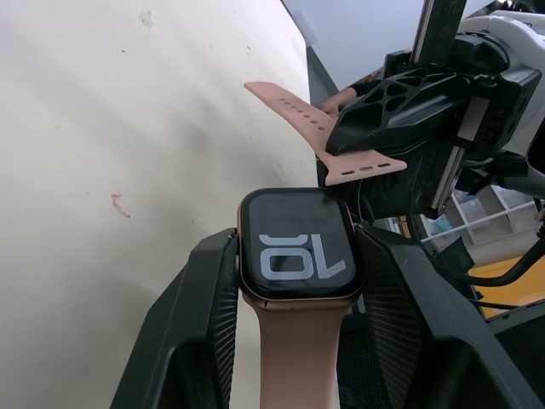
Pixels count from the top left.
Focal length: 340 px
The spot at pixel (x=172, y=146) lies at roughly 16.8 cm from the camera.
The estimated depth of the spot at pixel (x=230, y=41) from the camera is 29.5 cm.
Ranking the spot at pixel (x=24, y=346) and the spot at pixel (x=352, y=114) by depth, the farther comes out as the spot at pixel (x=352, y=114).
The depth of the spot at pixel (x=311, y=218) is 10.0 cm.
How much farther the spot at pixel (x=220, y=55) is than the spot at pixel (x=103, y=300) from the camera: 15.6 cm.
